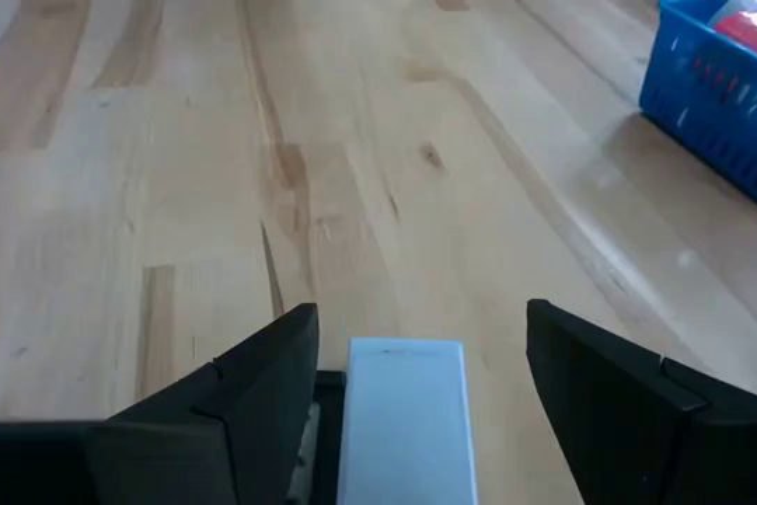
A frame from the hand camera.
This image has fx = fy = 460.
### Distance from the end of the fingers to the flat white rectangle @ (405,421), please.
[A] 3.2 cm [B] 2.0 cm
A

